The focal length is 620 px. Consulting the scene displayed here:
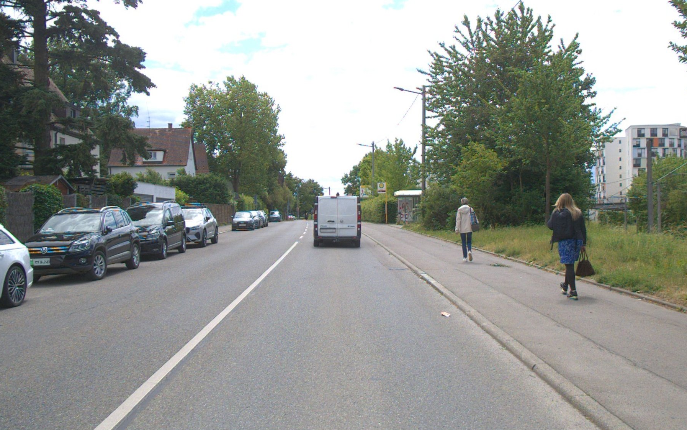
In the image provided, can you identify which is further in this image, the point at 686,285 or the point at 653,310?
the point at 686,285

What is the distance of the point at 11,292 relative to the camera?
10430 mm

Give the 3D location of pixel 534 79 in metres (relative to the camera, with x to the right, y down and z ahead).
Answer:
(8.35, -5.66, 26.88)

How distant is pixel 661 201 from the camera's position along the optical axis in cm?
6832

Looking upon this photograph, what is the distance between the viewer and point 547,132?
26.2 m

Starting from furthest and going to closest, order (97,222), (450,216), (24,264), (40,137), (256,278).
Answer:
(450,216)
(40,137)
(97,222)
(256,278)
(24,264)

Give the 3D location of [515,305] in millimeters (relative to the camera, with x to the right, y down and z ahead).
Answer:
(2628, 1315, 9436)

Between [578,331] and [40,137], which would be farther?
[40,137]

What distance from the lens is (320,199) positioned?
2321 centimetres

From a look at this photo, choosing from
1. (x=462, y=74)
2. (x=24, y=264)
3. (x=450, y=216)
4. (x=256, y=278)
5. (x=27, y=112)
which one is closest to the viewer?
(x=24, y=264)

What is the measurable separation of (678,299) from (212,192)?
5940 centimetres

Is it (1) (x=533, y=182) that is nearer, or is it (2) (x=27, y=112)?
(2) (x=27, y=112)

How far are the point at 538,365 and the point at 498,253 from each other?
13.3 meters

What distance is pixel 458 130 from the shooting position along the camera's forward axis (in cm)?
3519

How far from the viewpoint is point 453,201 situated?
1401 inches

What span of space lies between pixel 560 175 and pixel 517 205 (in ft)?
9.31

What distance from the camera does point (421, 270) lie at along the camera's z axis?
1463 centimetres

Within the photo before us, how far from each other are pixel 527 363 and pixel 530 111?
22.5 m

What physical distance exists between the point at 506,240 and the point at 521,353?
46.1 ft

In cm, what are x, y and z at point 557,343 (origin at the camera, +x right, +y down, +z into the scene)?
(237, 135, 682)

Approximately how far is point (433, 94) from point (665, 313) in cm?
3215

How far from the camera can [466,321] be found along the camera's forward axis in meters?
8.49

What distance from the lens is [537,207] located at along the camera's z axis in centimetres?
3228
